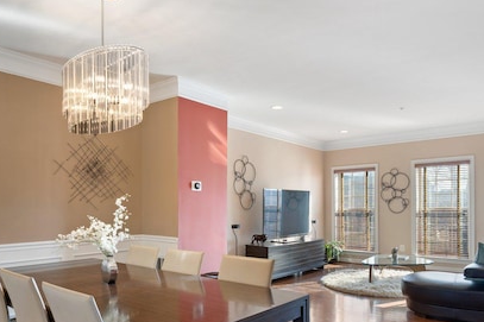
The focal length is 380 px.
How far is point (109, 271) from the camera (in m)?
2.564
